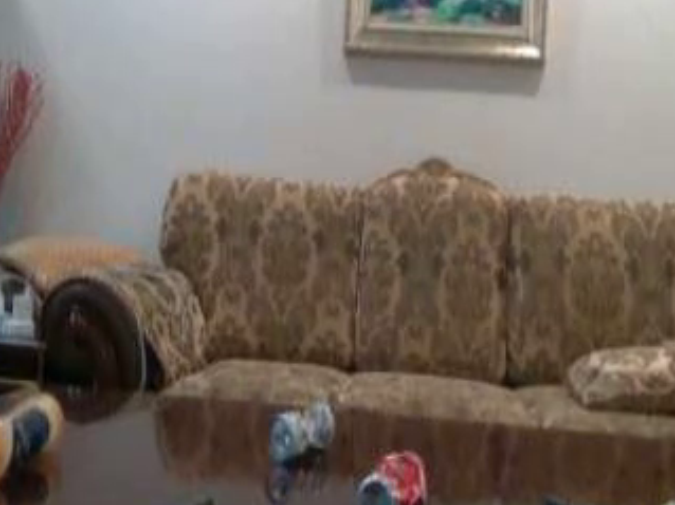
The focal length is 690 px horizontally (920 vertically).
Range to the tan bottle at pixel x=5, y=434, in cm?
It's roughly 90.5 cm from the lens.
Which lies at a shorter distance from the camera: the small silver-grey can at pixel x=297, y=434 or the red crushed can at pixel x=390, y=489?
The closer one is the red crushed can.
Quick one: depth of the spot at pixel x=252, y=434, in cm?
124.8 cm or so.
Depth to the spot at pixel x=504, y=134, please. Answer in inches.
I'd say 108.6 in.
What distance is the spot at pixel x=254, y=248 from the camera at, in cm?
It's about 252.4 cm away.
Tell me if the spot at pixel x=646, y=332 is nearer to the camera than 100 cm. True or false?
false
